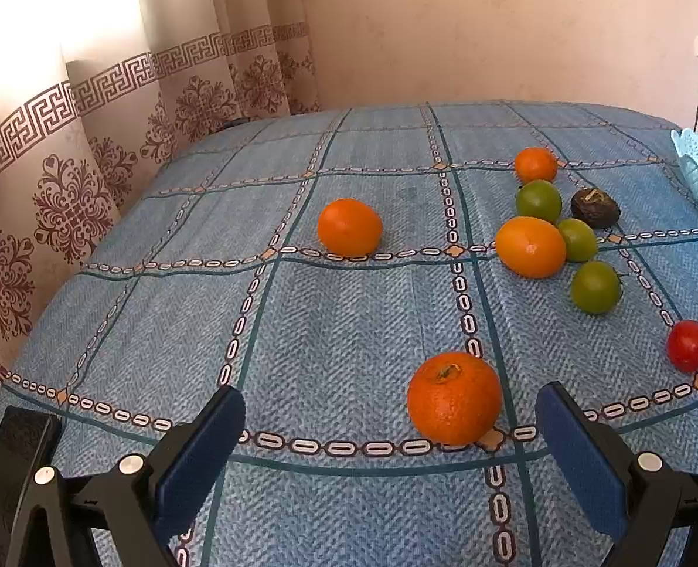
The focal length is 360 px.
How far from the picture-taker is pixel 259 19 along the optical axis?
642 mm

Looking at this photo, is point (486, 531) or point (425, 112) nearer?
point (486, 531)

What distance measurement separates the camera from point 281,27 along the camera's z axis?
0.912 metres

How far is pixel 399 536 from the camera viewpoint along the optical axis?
0.111m

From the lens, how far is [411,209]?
276 mm

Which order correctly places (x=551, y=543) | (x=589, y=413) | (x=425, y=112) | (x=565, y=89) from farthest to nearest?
(x=565, y=89)
(x=425, y=112)
(x=589, y=413)
(x=551, y=543)

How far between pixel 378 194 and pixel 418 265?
9.9 cm

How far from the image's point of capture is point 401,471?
0.132m

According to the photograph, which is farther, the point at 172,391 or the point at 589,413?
the point at 172,391

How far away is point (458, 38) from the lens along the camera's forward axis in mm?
920

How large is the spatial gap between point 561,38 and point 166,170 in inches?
47.52

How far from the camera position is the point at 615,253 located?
0.200 m

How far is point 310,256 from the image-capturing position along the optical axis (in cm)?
24.2

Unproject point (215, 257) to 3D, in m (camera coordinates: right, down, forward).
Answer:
(-0.102, -0.020, 0.262)

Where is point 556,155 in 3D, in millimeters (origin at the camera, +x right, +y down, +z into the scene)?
(215, -137, 316)

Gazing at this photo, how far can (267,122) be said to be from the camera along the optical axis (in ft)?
1.814

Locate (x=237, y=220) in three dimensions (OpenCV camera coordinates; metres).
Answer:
(-0.097, -0.054, 0.298)

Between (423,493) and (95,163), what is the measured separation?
1.514 ft

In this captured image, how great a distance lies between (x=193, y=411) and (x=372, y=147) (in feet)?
1.044

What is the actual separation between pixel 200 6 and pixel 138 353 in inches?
24.20

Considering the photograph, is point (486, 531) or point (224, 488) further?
point (224, 488)

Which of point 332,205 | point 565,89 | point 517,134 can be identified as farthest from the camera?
point 565,89

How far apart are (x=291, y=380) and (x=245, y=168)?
11.39 inches
